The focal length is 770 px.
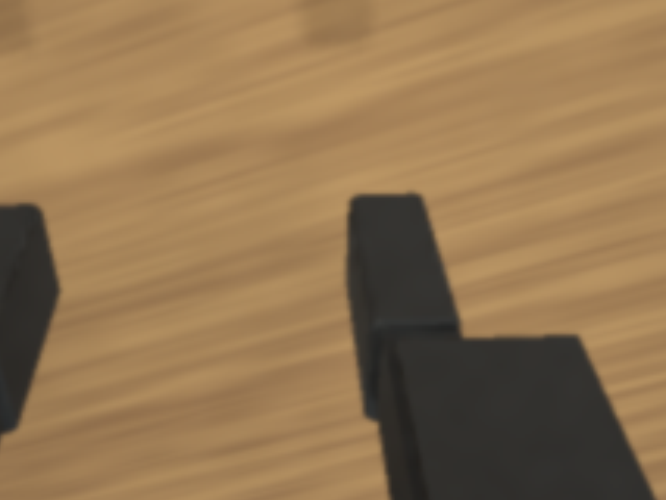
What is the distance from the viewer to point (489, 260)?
0.14m

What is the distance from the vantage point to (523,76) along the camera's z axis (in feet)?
0.39

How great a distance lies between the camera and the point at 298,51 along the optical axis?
114 millimetres

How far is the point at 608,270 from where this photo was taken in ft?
0.48
